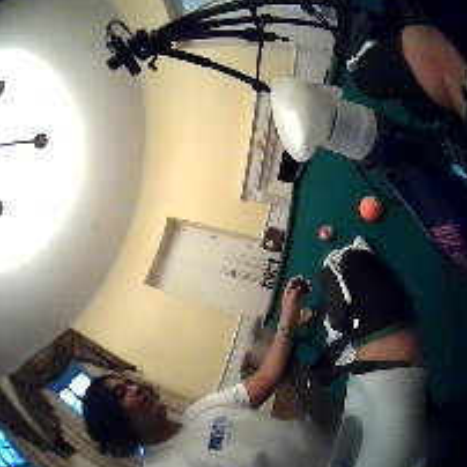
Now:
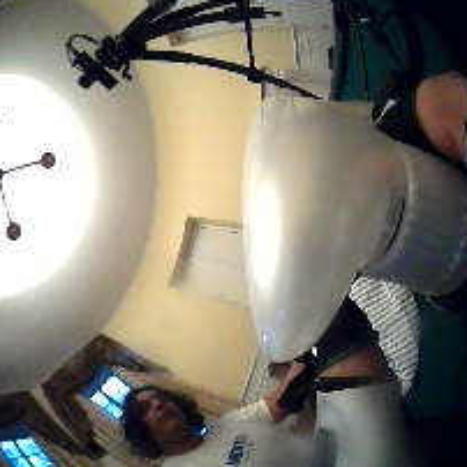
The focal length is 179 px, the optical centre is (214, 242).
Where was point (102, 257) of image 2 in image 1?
[79, 249]
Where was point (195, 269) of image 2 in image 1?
[171, 269]
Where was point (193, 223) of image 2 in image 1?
[172, 223]
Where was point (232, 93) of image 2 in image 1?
[224, 101]
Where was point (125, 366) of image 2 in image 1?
[95, 363]
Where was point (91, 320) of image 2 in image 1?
[63, 312]
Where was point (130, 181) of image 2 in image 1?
[116, 175]
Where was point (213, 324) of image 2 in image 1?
[186, 325]
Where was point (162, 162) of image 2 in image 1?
[150, 161]
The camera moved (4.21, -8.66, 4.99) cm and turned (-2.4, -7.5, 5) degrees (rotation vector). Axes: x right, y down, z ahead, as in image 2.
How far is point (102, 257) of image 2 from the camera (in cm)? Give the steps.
Match in image 1: (79, 249)
Lens distortion: too large to triangulate
Depth ≈ 299.6 cm
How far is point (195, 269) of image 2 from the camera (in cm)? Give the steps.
Match in image 1: (171, 269)
Lens distortion: small
Corrected for the turn = (171, 269) rotated by (2.4, 7.5, -5) degrees = (197, 263)
Shift in y = 263 - 269 = -6 px, too small to triangulate
Depth ≈ 351.4 cm
